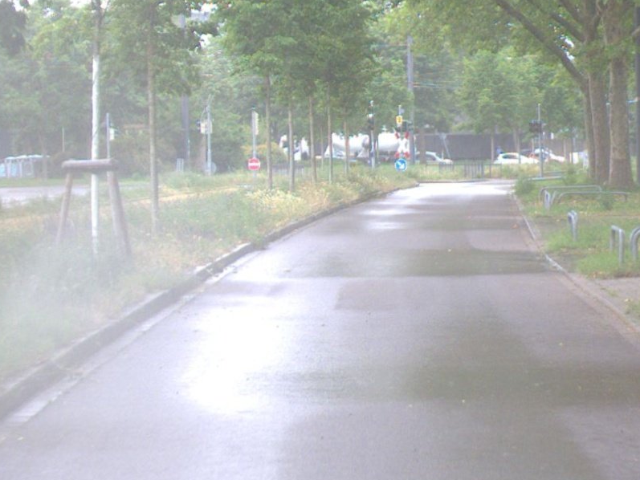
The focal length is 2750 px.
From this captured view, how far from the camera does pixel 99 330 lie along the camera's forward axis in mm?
19576

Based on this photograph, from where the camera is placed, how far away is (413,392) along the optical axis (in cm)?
1703

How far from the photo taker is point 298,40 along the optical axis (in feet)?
186

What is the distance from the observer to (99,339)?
64.7 ft

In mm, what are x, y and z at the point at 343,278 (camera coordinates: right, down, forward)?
(255, 428, 30550)

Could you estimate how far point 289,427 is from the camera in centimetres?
1496

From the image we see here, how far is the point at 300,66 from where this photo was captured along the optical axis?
58070 millimetres

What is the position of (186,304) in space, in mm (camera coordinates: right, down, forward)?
(-1242, 601, 25756)

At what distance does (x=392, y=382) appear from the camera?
17.8m

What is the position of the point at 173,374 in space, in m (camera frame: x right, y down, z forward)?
(-0.96, 0.88, 18.15)

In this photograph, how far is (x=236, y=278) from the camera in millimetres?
30373

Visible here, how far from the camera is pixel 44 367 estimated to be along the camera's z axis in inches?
672

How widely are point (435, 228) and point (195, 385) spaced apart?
3.49 m
